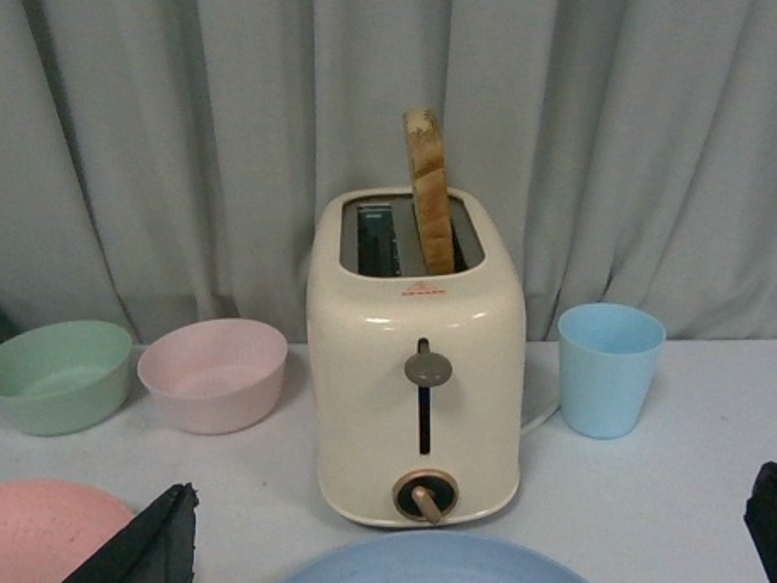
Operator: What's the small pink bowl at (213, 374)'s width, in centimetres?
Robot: 10.7 cm
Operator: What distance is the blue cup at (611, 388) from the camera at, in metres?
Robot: 0.465 m
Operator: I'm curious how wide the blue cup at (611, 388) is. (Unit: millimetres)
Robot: 64 mm
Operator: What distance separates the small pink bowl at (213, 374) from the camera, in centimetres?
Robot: 57.1 cm
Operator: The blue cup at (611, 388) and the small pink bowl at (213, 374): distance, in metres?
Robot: 0.319 m
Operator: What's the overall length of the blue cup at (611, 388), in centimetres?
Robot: 9.9 cm
